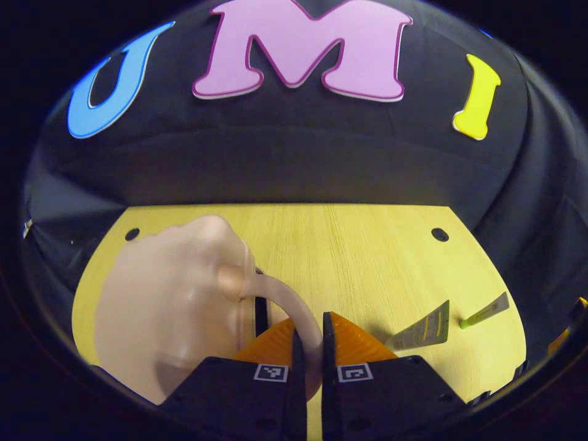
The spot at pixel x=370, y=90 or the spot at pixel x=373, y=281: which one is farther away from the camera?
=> Of the spot at pixel x=370, y=90 and the spot at pixel x=373, y=281, the one farther from the camera is the spot at pixel x=373, y=281.
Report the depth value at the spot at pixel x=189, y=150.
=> The spot at pixel x=189, y=150 lies at roughly 345 millimeters from the camera.
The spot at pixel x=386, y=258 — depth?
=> Along the camera's viewing axis, the spot at pixel x=386, y=258 is 387 millimeters out.
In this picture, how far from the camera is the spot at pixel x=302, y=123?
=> The camera sees the spot at pixel x=302, y=123 at a depth of 323 millimeters.
